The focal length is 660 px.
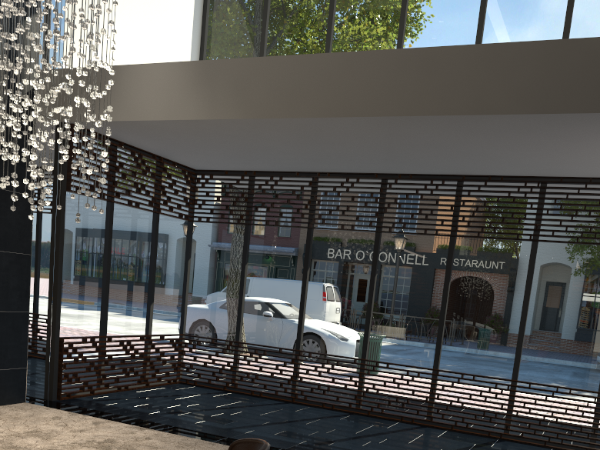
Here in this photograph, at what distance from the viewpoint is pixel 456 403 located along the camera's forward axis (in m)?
7.25

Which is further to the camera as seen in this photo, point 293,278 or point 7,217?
point 293,278

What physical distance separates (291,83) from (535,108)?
198 cm

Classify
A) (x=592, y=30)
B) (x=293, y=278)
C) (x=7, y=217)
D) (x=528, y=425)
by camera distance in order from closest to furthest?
(x=7, y=217) < (x=528, y=425) < (x=592, y=30) < (x=293, y=278)

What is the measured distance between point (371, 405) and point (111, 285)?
3.34 meters

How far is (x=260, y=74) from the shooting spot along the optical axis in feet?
20.0

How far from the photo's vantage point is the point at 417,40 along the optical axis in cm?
805

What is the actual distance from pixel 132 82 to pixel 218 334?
3.36 meters

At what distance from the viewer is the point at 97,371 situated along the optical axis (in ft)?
23.8

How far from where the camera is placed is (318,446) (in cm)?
578

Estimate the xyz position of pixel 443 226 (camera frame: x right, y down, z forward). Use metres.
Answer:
(1.60, 0.03, 7.62)

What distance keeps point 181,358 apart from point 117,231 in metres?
2.01

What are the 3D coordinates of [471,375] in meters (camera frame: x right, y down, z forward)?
(1.89, 1.63, 7.16)

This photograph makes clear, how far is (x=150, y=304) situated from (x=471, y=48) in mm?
4757

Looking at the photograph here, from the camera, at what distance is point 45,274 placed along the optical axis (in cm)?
675

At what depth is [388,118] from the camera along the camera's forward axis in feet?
18.4

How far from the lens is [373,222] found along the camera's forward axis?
792 cm

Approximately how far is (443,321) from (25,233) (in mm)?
4454

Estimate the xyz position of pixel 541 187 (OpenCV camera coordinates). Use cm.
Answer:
(250, -37, 717)

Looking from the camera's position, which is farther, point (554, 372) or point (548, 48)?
point (554, 372)

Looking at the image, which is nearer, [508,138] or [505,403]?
[508,138]

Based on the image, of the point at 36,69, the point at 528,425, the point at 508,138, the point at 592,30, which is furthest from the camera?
the point at 592,30

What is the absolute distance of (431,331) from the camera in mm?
7490
